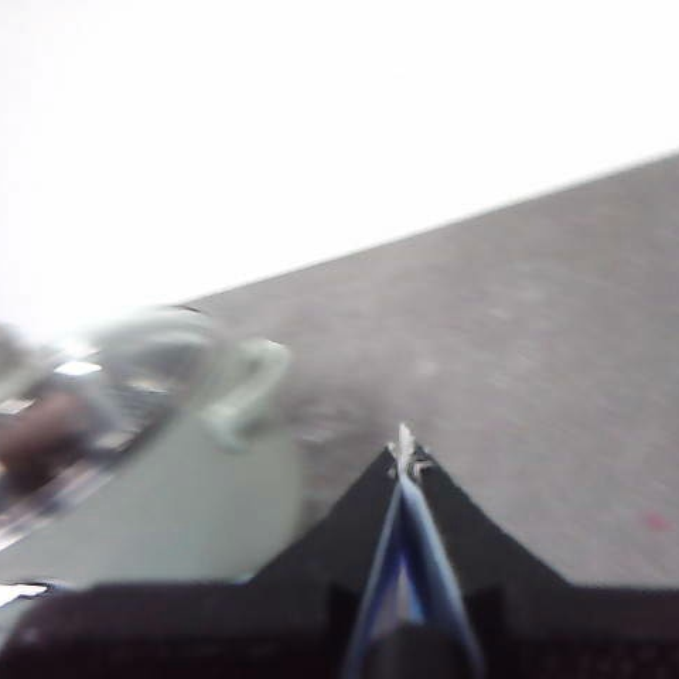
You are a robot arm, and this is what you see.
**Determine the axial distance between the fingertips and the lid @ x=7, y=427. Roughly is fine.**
21 cm

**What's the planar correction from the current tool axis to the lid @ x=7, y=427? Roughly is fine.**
left 23 cm / down 11 cm

